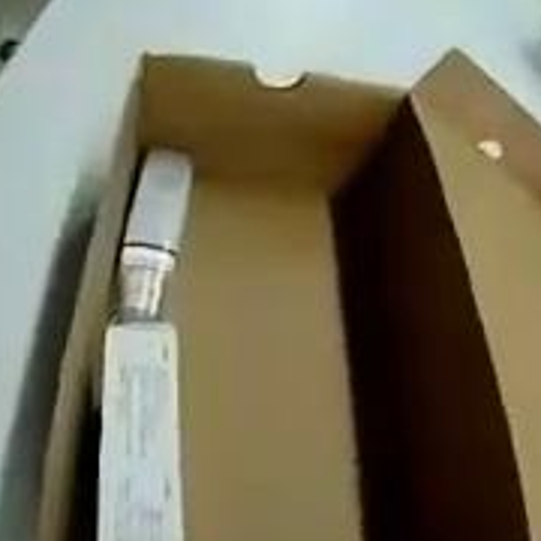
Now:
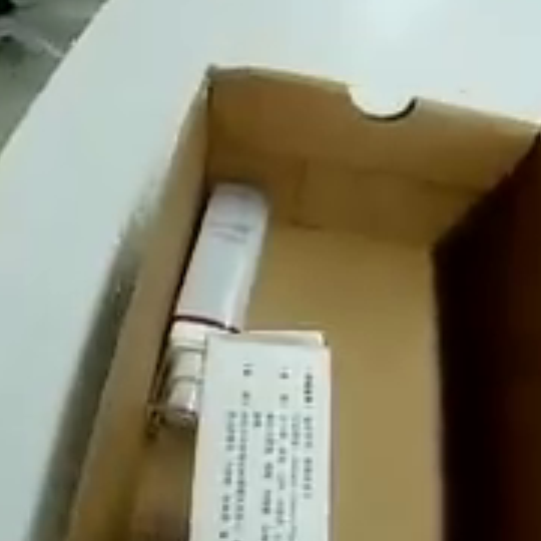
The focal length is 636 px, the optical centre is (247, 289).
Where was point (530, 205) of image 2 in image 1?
[404, 155]
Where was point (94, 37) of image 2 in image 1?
[32, 42]
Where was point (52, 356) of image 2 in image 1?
[18, 293]
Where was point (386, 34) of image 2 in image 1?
[286, 34]
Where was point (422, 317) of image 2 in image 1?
[323, 253]
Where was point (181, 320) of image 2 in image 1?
[127, 252]
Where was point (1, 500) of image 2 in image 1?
out of view
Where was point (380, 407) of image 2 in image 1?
[292, 321]
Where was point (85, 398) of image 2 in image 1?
[48, 324]
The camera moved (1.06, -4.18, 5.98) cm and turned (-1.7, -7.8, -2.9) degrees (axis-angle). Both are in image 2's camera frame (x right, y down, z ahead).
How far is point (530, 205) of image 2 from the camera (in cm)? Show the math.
Same point in image 1: (404, 155)
Lens distortion: too large to triangulate
Estimated depth ≈ 25.8 cm
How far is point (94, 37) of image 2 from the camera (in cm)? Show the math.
Same point in image 1: (32, 42)
Lens distortion: too large to triangulate
Estimated depth ≈ 42.5 cm
